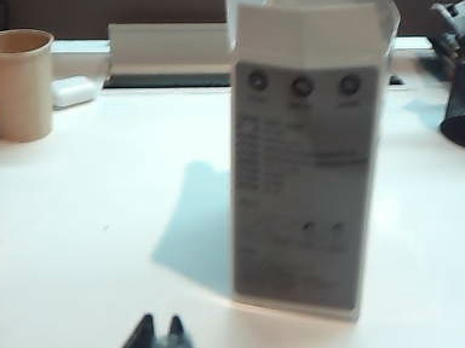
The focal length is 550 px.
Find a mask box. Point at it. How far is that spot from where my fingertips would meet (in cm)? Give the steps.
Where the fingertips would meet: at (160, 336), depth ≈ 9.5 cm
Mask box: at (309, 149), depth ≈ 28.5 cm
Forward = object depth − fingertip depth = 28.5 − 9.5 = 19.0 cm
Right of the fingertips ≈ 5.9 cm
Down from the fingertips ≈ -2.1 cm
Total distance = √(forward² + right² + down²) = √(19.0² + 5.9² + (-2.1)²) = 20.0 cm
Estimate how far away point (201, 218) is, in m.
0.427
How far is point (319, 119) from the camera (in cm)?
27.6
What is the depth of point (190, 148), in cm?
53.0
